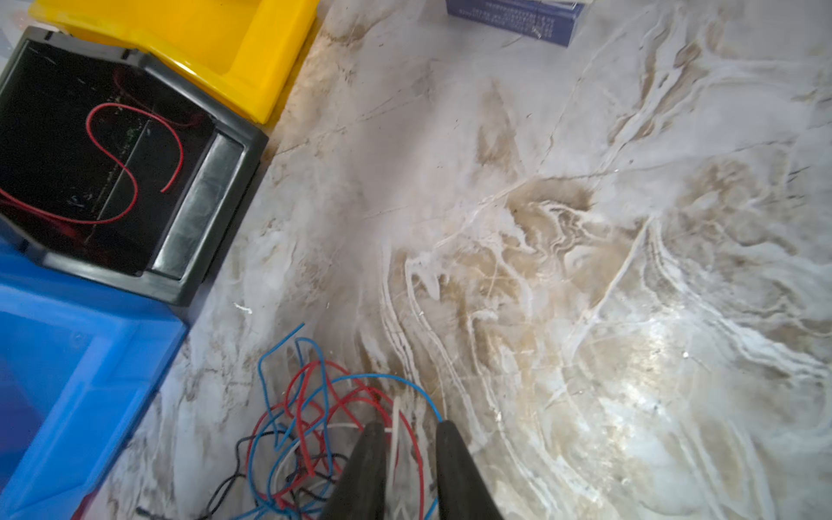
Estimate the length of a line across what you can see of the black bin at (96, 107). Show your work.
Physical span ≈ 12.0 cm
Edges: (83, 277), (149, 54)
Span in the image = √((149 - 83)² + (277 - 54)²) = 233 px
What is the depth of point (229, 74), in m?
0.188
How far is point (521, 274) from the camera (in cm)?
16.3
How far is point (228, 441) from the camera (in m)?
0.183
